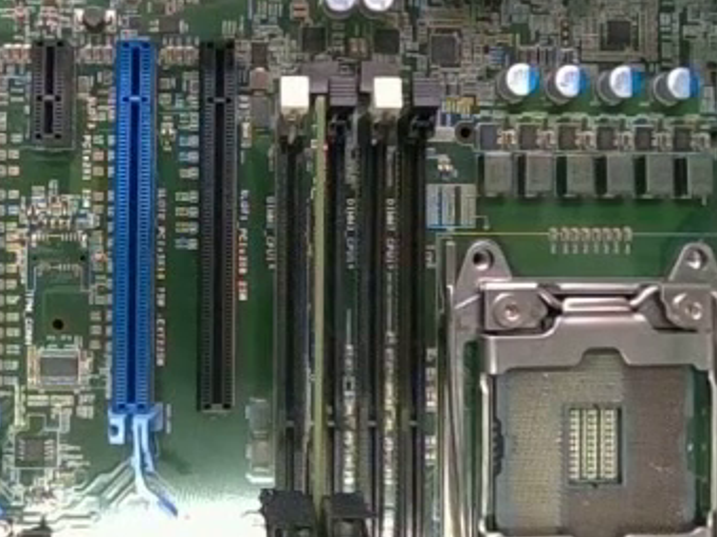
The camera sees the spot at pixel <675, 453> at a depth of 0.225 m.
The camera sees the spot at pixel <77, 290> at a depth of 0.205 m.
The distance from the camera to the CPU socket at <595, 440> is 0.222 m.
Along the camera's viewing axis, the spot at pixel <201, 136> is 0.204 m out.
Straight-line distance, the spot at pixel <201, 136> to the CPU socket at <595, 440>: 0.126 m.
